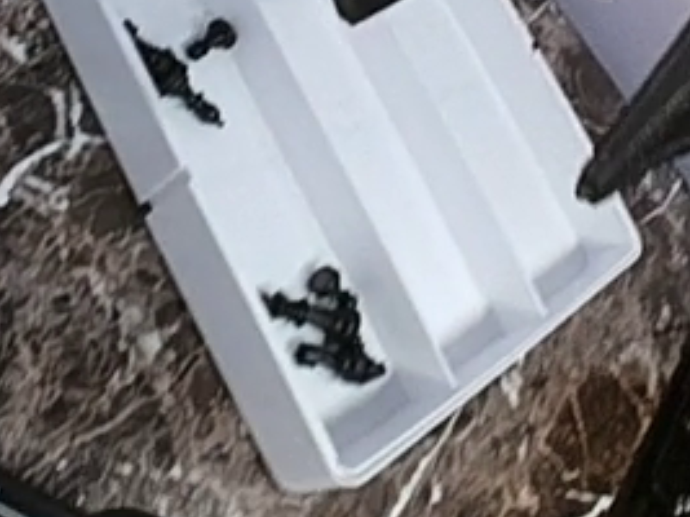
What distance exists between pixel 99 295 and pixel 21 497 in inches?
3.57

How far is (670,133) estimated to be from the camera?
0.750ft

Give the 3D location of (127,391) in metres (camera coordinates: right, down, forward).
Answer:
(-0.082, 0.053, 0.335)

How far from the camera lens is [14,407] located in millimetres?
305

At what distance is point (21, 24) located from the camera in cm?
35.5

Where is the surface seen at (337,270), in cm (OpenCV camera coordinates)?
(-0.4, 0.5, 39.8)

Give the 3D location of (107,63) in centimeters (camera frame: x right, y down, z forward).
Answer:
(-9.6, -7.9, 34.5)

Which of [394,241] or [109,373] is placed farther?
[394,241]

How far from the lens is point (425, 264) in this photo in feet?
1.466

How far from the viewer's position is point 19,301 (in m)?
0.319

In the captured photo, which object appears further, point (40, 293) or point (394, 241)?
point (394, 241)

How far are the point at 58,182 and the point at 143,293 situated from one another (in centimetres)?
5.7

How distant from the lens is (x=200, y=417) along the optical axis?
1.151ft

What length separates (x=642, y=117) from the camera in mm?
217

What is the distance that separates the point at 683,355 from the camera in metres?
0.578

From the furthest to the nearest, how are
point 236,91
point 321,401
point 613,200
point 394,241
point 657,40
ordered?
point 657,40
point 613,200
point 394,241
point 236,91
point 321,401

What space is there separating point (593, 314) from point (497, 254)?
0.110 m

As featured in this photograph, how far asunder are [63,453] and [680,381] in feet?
1.355

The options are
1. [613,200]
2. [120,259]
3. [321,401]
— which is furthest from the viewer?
[613,200]

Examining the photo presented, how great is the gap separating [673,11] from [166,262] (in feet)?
1.496

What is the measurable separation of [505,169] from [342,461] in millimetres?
227

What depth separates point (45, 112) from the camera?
0.349m

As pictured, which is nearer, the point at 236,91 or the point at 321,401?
the point at 321,401
